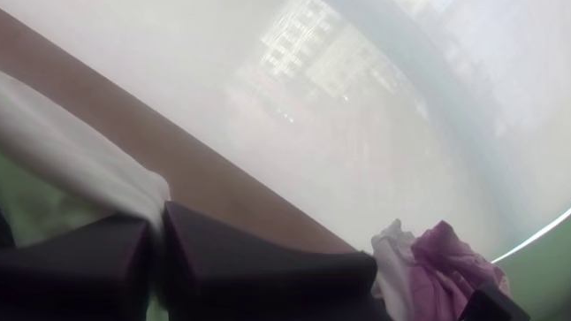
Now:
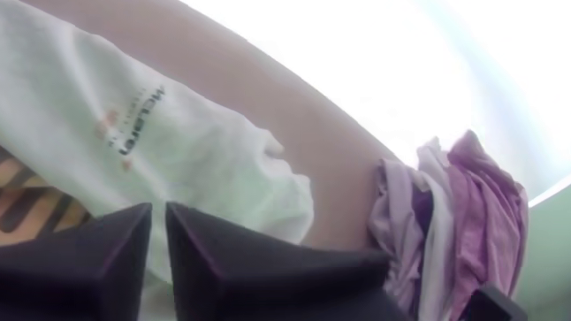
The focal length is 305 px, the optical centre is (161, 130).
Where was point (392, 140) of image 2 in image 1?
[341, 218]
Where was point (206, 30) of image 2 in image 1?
[93, 91]
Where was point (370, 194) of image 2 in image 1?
hidden
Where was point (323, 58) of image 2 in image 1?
[254, 120]
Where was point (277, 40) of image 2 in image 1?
[193, 99]
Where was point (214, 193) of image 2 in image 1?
out of view
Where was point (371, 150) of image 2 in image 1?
[311, 239]
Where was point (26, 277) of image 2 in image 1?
on the gripper
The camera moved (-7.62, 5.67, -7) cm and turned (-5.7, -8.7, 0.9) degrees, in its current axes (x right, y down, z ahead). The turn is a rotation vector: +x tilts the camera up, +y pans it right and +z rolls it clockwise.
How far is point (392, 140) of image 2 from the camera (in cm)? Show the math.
Match in image 1: (341, 218)
Lens distortion: too large to triangulate
Estimated depth ≈ 34.4 cm
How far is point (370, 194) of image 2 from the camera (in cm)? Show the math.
Match in image 1: hidden, so can't triangulate
Estimated depth ≈ 29.4 cm
